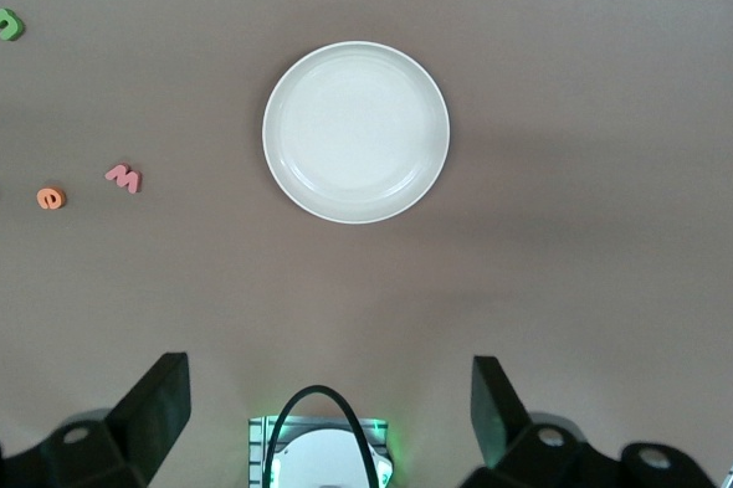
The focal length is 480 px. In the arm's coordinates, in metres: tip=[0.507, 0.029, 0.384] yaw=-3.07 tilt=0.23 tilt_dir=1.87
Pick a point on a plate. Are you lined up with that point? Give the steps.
Plate: pixel (357, 121)
Where the gripper would land: (334, 129)
Gap right in the image ~ 0.025 m
Gap up in the image ~ 0.009 m
Image right, in the arm's axes = (cos(yaw), sin(yaw)) = (cos(-3.07), sin(-3.07)) = (-0.997, -0.072)
Image up, in the arm's axes = (-sin(yaw), cos(yaw)) = (0.072, -0.997)
Move = gap right * image right + gap up * image up = 0.025 * (-0.997, -0.072) + 0.009 * (0.072, -0.997) = (-0.024, -0.011) m
Goal = tip + move = (0.507, 0.029) + (-0.024, -0.011) = (0.483, 0.018) m
Distance to move = sqrt((-0.024)**2 + (-0.011)**2) = 0.026 m
Lined up (within 0.02 m)? 0.026 >= 0.02, so no
